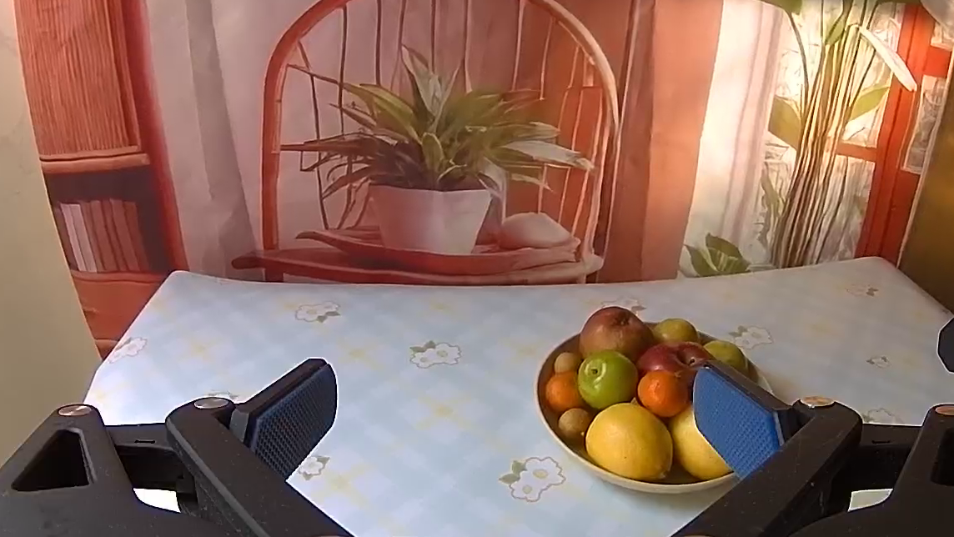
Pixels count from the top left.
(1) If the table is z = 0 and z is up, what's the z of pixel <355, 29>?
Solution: 252 mm
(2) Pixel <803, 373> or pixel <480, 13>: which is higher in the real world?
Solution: Pixel <480, 13>
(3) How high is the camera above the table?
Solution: 349 mm
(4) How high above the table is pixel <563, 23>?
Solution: 258 mm
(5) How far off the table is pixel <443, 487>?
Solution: 0 mm
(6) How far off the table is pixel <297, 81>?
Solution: 196 mm
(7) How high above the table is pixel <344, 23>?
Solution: 258 mm
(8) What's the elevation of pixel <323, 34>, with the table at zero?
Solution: 247 mm
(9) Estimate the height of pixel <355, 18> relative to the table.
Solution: 263 mm
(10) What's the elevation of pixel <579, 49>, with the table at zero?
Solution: 230 mm
